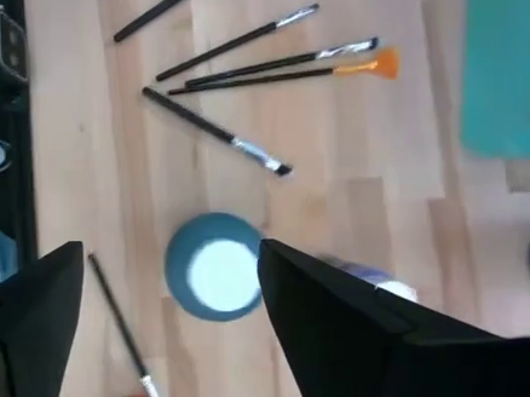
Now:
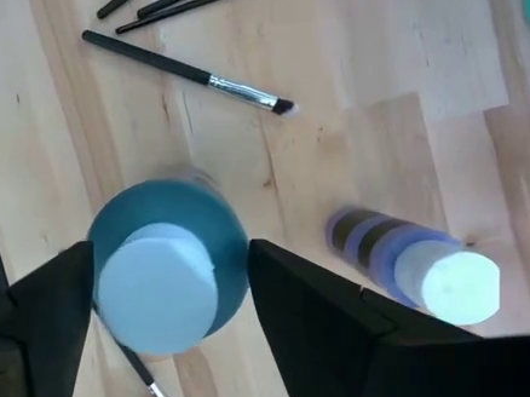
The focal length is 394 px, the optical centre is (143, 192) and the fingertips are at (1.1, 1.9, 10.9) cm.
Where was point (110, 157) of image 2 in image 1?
[145, 186]
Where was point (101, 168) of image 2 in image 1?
[136, 193]
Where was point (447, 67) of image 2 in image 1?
[405, 163]
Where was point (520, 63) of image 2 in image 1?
[456, 171]
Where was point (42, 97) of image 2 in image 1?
[101, 130]
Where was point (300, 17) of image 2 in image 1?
[305, 108]
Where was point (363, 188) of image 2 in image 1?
[336, 242]
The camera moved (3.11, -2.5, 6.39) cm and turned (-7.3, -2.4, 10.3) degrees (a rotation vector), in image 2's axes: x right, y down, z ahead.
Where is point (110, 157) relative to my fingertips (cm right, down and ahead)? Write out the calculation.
Match in image 1: (145, 186)
Lens distortion: small
Without the rotation = (145, 186) rotated by (7.3, 2.4, -10.3) degrees = (156, 134)
Shift in x = 156 - 110 = 46 px
Pixels from centre = 156 - 143 = 13 px
Depth = (focal length * move right - pixels from centre * move ahead) / shift = (394 * 3.11 - 13 * 6.39) / 46 = (1225.34 - 83.07) / 46 = 1142.27 / 46 = 24.8 cm
Right of the camera = (x - centre x) * depth / focal length = (110 - 143) * 24.8 / 394 = -2.1 cm
Down from the camera = (y - centre y) * depth / focal length = (157 - 192) * 24.8 / 394 = -2.2 cm
From the fingertips = (right, down, depth) - fingertips = (-2.1, -2.2, 24.8) - (1.1, 1.9, 10.9) = (-3.2, -4.1, 13.9) cm
Between the fingers? no
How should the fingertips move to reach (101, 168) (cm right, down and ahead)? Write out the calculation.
Match in image 1: (136, 193)
Lens distortion: small
Without the rotation = (136, 193) rotated by (7.3, 2.4, -10.3) degrees = (148, 143)
Shift in x = 148 - 101 = 47 px
Pixels from centre = 148 - 143 = 5 px
Depth = (focal length * move right - pixels from centre * move ahead) / shift = (394 * 3.11 - 5 * 6.39) / 47 = (1225.34 - 31.95) / 47 = 1193.39 / 47 = 25.4 cm
Right of the camera = (x - centre x) * depth / focal length = (101 - 143) * 25.4 / 394 = -2.7 cm
Down from the camera = (y - centre y) * depth / focal length = (168 - 192) * 25.4 / 394 = -1.5 cm
From the fingertips = (right, down, depth) - fingertips = (-2.7, -1.5, 25.4) - (1.1, 1.9, 10.9) = (-3.8, -3.4, 14.5) cm
Between the fingers? no
